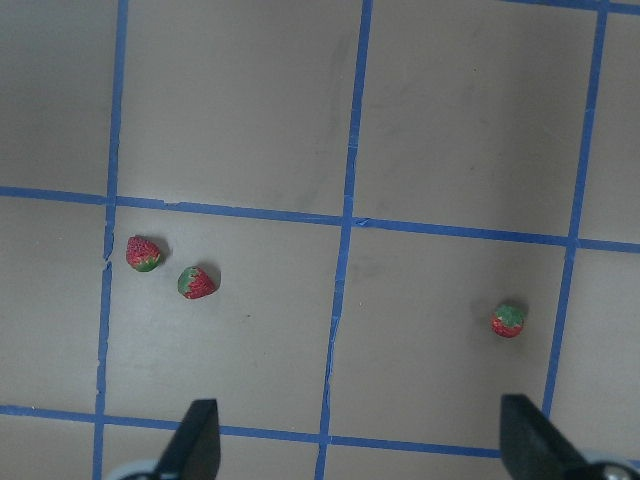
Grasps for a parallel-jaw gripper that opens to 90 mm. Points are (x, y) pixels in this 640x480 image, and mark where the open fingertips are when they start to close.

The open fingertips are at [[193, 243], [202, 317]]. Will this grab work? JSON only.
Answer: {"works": true}

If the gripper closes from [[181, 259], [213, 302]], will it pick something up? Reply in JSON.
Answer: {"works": true}

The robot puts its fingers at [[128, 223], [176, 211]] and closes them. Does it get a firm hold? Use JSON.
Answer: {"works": false, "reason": "misses"}

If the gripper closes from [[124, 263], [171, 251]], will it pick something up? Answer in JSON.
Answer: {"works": true}

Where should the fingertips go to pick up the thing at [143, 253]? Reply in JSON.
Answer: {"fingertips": [[122, 255], [170, 250]]}

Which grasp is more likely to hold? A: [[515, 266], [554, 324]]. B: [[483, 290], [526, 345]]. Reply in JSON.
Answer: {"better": "B", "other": "misses"}

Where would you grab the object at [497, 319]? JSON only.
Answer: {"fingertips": [[488, 339], [518, 298]]}

